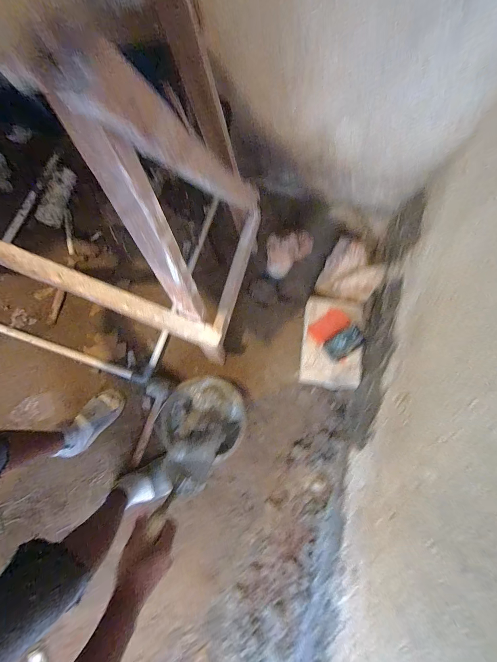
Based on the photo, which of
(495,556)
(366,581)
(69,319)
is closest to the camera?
(495,556)

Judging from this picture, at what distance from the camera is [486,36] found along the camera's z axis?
1.936 feet

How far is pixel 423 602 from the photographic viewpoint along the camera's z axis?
18.00 inches

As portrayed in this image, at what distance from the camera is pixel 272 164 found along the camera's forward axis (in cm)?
100.0

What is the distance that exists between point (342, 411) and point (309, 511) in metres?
0.351

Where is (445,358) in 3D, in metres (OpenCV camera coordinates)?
(0.420, 0.059, 0.581)

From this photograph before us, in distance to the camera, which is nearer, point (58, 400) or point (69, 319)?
point (58, 400)

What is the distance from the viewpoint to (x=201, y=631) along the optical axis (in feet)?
2.785

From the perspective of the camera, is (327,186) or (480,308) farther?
(327,186)

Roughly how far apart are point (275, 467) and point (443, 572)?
0.557 meters

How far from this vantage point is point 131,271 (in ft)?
3.739

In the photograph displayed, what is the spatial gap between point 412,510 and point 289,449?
1.478 feet

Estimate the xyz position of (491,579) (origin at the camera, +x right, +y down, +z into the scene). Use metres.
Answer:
(0.319, 0.327, 0.356)

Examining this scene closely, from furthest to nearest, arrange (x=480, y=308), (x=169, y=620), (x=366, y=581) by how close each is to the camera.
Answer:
(x=169, y=620)
(x=366, y=581)
(x=480, y=308)

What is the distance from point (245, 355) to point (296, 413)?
0.282 m

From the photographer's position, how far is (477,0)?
0.546 m

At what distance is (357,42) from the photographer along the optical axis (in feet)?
2.139

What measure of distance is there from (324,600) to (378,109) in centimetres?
142.8

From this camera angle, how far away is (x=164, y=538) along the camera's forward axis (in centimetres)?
46.1

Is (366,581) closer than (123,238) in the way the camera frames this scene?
Yes

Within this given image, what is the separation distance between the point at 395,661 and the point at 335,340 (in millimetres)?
720

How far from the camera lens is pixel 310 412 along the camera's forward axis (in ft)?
3.203

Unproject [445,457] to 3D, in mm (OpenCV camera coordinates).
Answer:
(360, 232, 496)
